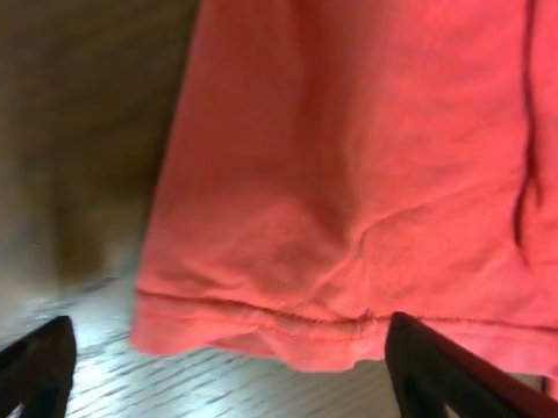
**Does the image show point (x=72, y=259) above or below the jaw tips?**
Above

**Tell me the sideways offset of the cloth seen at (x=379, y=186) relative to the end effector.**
Right: 0.052 m

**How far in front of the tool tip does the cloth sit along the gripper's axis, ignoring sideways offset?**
~0.049 m

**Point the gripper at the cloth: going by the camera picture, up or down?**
Up

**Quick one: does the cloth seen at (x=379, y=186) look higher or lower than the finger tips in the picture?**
Higher

